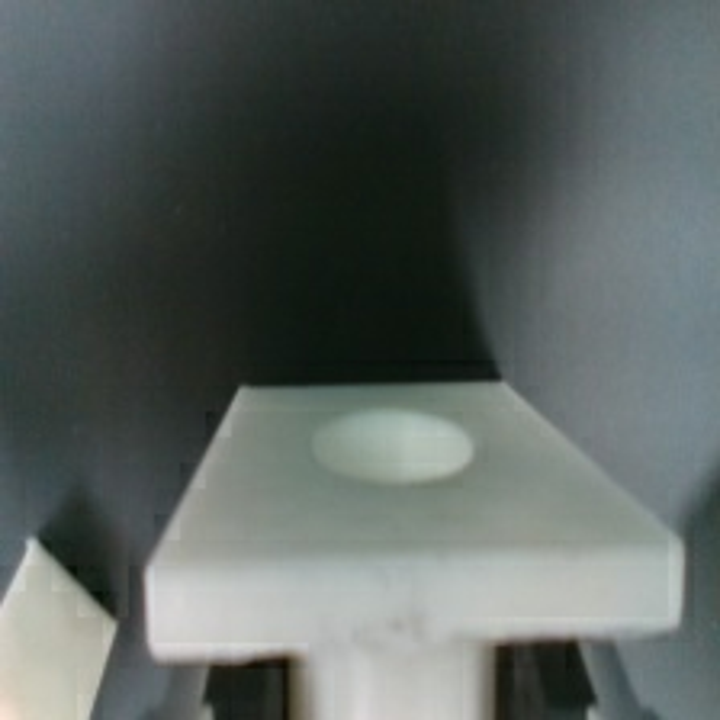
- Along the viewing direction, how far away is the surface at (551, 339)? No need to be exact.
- 11 cm
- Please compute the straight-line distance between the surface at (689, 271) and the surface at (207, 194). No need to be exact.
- 10 cm
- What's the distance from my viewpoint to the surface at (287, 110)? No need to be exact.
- 9 cm
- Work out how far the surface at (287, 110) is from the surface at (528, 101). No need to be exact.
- 5 cm
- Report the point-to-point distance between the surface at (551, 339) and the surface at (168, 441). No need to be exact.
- 8 cm
